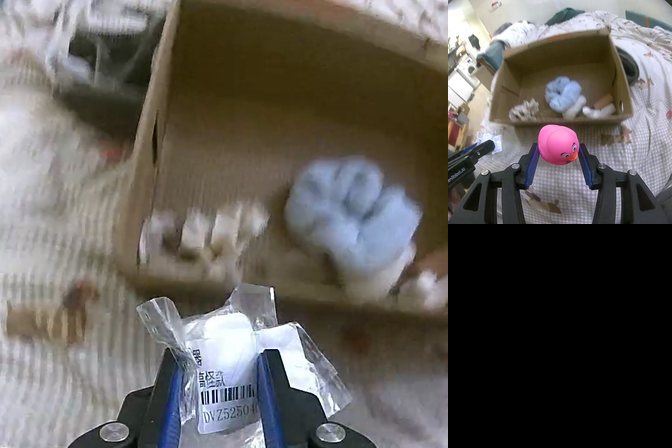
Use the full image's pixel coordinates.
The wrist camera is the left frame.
Of the packet at [225, 365] and the point at [50, 367], which one is farther from the camera? Answer: the point at [50, 367]
What depth would a depth sensor at the camera report for the point at [321, 279]? Answer: around 27.2 centimetres
How much distance separates the camera from the point at [350, 6]? Answer: around 37.3 centimetres
